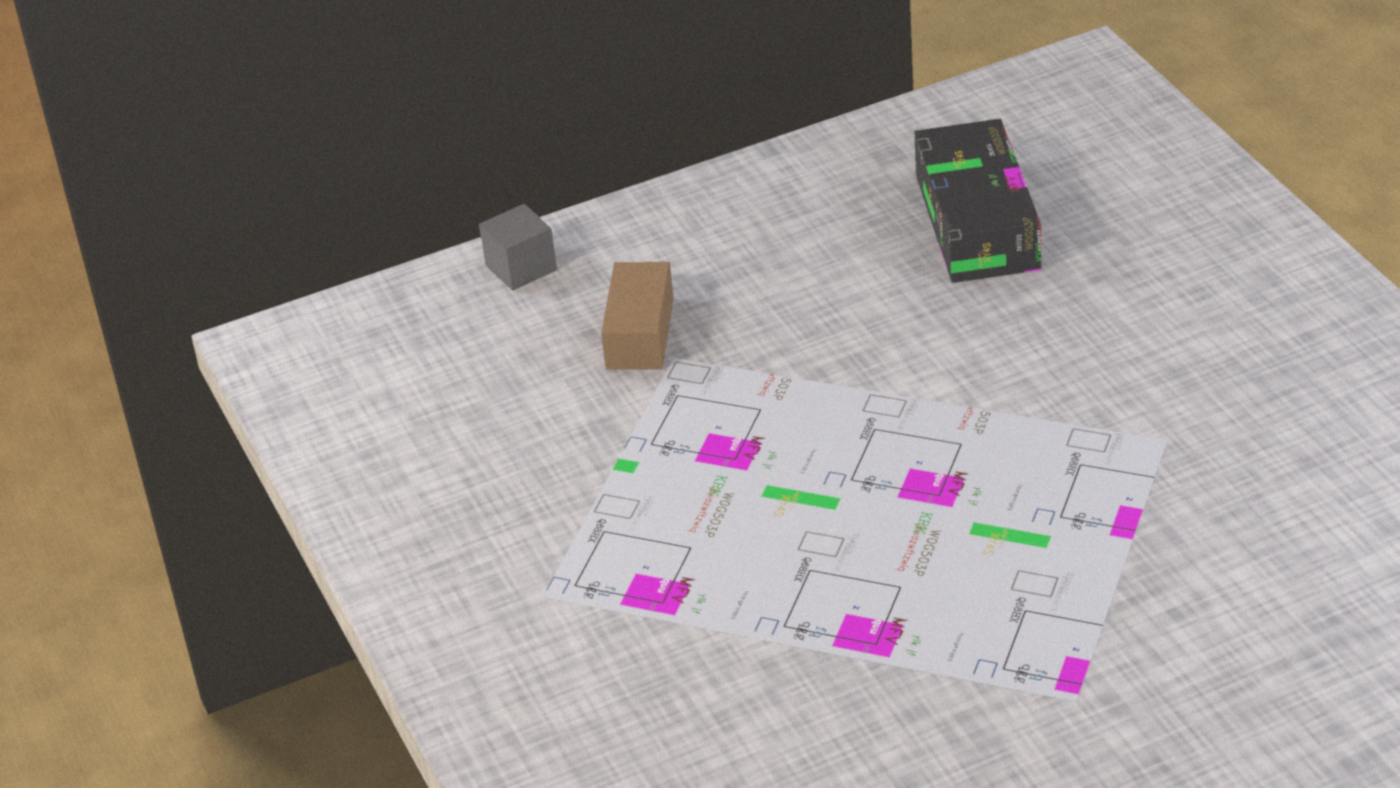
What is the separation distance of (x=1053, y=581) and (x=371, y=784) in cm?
91.1

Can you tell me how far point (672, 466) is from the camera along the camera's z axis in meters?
1.677

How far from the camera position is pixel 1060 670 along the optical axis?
1532 millimetres

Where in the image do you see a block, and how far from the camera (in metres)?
[518,247], 1.797 metres

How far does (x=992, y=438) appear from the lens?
1.674 meters

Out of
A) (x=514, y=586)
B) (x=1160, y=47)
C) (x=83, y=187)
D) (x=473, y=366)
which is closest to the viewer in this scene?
(x=514, y=586)

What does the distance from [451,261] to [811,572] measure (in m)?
0.369

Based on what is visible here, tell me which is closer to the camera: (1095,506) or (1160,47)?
(1095,506)

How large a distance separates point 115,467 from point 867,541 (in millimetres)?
1219

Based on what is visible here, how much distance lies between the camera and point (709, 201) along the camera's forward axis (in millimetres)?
1868

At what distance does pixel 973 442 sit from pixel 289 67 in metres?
0.669

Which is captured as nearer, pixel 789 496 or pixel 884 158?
pixel 789 496

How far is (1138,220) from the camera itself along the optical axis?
1819 mm

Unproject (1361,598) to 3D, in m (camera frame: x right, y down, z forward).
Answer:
(0.349, 0.108, 1.555)

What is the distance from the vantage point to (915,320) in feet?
5.778

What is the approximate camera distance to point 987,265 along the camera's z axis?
177.9 cm

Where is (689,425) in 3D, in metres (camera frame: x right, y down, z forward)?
(-0.006, 0.018, 1.703)

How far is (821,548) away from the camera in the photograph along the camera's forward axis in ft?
5.302
